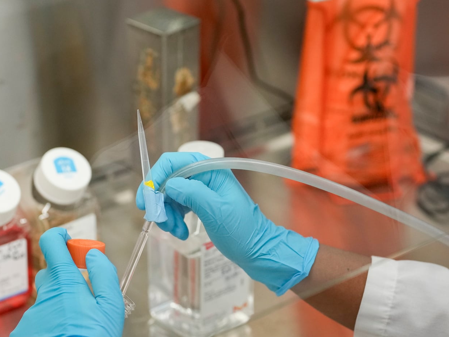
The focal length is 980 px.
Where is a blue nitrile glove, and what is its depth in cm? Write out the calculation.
Position in the image: (233, 223)
Edges: (154, 166), (305, 275)
Size in the image = √((305 - 154)² + (275 - 166)²) = 186 px
Real size ≈ 17.6 cm
Depth = focal length × real size / size in the image = 980 × 17.6 / 186 = 92.7 cm
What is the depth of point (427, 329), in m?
0.914
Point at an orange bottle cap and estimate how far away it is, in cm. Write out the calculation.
Position in the image: (83, 249)
Edges: (70, 255), (103, 242)
Size in the image = √((103 - 70)² + (255 - 242)²) = 35 px
Real size ≈ 3.2 cm
Depth = focal length × real size / size in the image = 980 × 3.2 / 35 = 89.6 cm
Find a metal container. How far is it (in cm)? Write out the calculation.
Position in the image: (165, 76)
Edges: (160, 8), (170, 149)
Size in the image = √((170 - 160)² + (149 - 8)²) = 141 px
Real size ≈ 16.4 cm
Depth = focal length × real size / size in the image = 980 × 16.4 / 141 = 114.0 cm
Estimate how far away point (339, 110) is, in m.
1.210
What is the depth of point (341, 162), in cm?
120.9
